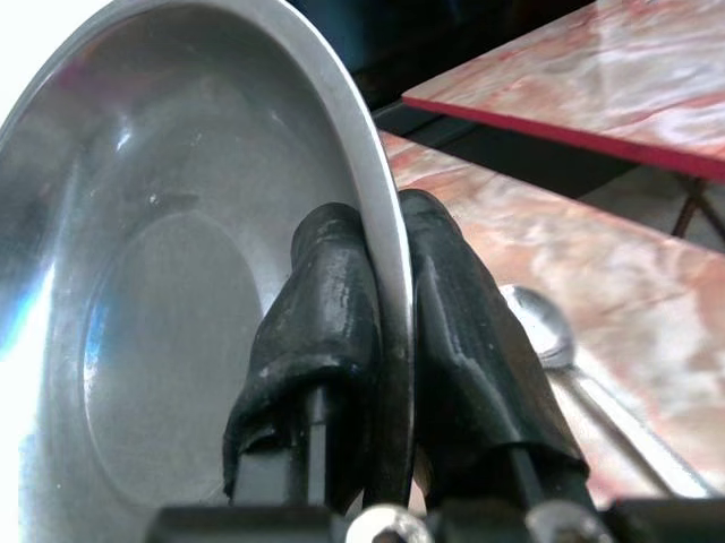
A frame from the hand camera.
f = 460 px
straight-line distance the metal spoon at pixel column 543, row 335 to the spot at pixel column 119, row 206: 20 centimeters.
camera range to the spot at pixel column 119, row 206: 17 centimeters.
the spot at pixel column 296, row 40–the spot at pixel column 697, row 464 distance: 19 centimeters.
the metal spoon at pixel column 543, row 335 depth value: 23 centimeters.
the spot at pixel column 18, row 272 range from camera: 17 centimeters.
